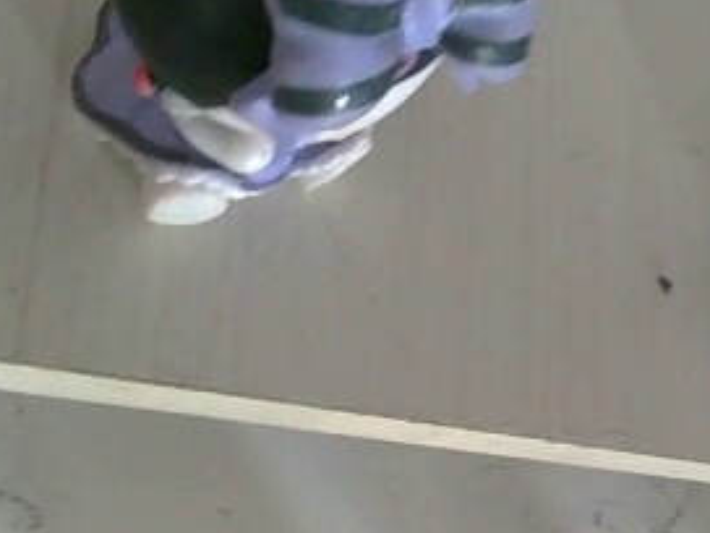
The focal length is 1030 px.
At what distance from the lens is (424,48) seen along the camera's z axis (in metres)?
0.094

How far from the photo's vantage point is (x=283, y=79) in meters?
0.088

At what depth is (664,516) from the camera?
0.766 ft

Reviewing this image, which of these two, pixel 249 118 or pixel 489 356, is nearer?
pixel 249 118

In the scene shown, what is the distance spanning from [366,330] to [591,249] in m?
0.043

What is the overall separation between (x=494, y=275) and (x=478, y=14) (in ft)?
0.198

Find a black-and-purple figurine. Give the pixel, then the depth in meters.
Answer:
(298, 1), 0.084 meters

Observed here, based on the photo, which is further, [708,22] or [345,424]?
[708,22]

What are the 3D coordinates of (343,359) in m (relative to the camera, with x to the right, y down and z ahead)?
(-0.001, 0.012, 0.133)

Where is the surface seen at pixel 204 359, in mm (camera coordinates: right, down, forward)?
(-18, 11, 124)

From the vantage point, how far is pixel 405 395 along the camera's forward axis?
0.135m

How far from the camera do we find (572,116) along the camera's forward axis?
16.2 centimetres

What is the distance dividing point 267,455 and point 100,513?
0.032 meters

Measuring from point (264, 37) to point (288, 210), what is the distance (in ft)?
0.154

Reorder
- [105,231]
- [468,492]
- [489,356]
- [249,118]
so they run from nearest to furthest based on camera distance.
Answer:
[249,118] → [105,231] → [489,356] → [468,492]

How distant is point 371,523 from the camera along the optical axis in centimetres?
19.9

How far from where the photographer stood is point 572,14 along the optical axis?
168 mm

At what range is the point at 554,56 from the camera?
164 millimetres
